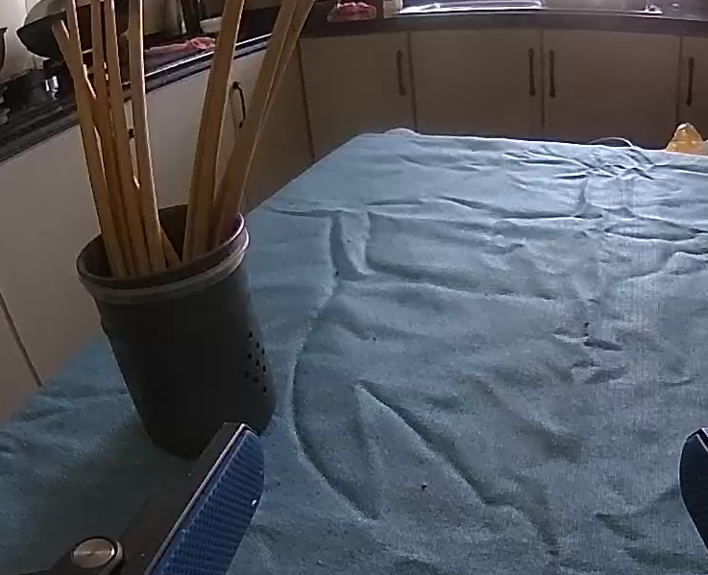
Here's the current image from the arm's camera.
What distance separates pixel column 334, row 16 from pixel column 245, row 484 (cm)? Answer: Around 175.7 centimetres.
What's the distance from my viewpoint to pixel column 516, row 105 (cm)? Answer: Around 147.6 centimetres.
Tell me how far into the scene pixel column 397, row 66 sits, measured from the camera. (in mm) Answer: Around 1561 millimetres.
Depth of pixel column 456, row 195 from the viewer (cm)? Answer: Around 50.6 centimetres.
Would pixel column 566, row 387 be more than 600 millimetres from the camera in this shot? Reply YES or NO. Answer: NO.
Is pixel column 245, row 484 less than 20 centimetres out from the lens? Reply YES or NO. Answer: YES.
